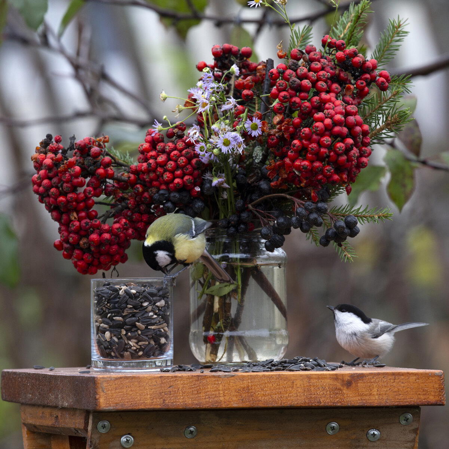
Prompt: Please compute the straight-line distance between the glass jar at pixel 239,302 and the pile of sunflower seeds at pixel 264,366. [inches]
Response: 3.8 inches

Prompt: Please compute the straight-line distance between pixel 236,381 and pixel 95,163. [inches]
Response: 11.4 inches

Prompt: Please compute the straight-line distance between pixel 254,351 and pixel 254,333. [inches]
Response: 0.8 inches

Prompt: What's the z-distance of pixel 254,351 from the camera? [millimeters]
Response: 1015 millimeters

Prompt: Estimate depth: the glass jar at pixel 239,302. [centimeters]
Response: 101.6 centimeters

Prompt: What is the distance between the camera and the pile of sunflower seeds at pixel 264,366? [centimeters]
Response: 94.8 centimeters

